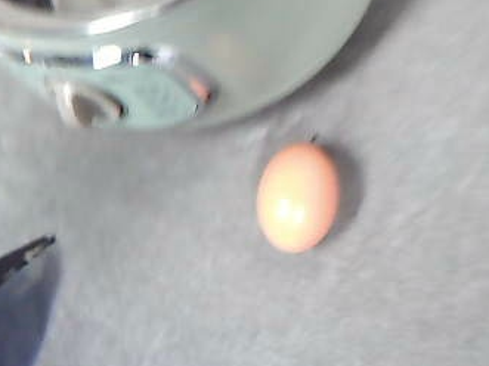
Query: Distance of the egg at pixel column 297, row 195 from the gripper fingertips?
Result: 20.8cm
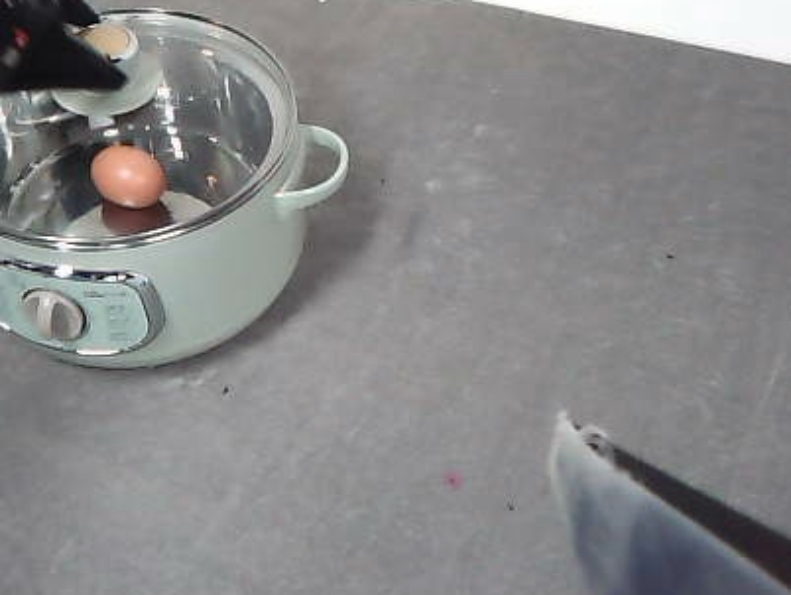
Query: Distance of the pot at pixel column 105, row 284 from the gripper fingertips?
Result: 39.5cm
